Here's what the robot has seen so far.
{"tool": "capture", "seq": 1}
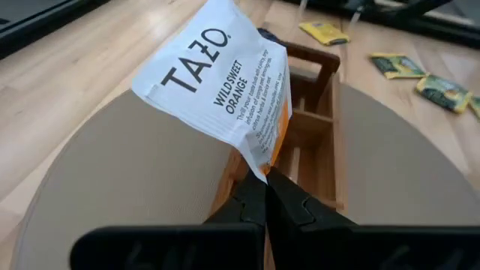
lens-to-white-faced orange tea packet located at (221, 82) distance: 3in
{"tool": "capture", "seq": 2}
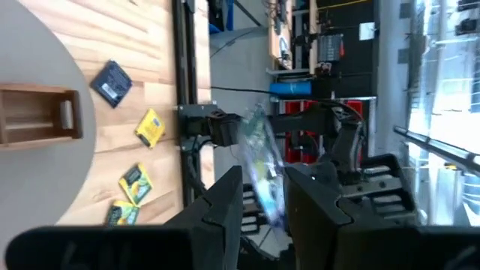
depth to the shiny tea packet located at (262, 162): 5in
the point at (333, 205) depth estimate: 3in
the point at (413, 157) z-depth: 160in
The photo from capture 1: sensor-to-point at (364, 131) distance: 11in
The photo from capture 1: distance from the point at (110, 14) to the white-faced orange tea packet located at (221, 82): 15in
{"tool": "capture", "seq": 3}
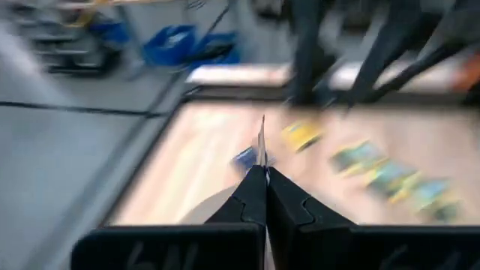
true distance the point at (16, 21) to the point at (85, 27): 25in
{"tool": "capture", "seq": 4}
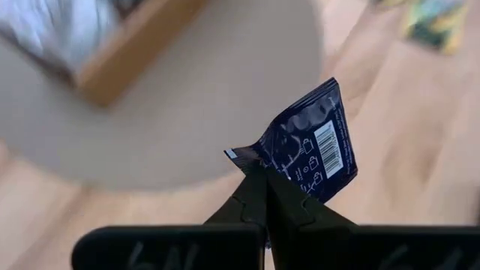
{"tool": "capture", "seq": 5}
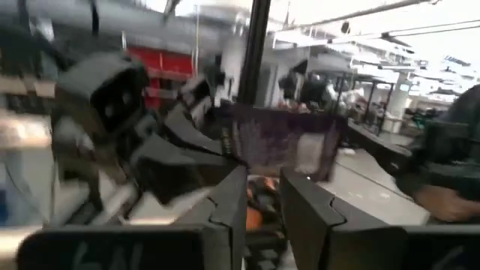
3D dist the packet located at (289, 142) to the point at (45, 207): 107in
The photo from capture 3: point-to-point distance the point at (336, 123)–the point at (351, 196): 8in
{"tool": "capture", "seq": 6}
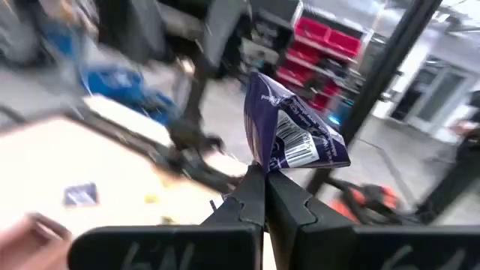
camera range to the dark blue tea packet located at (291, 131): 4in
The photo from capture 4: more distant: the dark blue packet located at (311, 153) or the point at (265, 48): the point at (265, 48)
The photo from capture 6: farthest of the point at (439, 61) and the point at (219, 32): the point at (439, 61)
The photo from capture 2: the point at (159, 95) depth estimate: 23in
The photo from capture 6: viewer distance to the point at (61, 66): 111in
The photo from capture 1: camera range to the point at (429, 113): 12in
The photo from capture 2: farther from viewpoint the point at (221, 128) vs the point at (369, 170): the point at (221, 128)
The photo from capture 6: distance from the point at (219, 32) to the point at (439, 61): 227in
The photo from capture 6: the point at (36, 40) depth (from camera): 96in
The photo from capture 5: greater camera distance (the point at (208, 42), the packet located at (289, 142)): the point at (208, 42)
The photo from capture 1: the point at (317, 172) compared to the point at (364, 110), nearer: the point at (317, 172)
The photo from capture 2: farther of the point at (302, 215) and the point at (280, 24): the point at (280, 24)
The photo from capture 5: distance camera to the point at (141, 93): 8in
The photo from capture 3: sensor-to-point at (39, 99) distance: 101in
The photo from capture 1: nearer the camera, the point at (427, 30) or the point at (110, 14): the point at (110, 14)
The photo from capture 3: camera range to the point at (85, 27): 96in
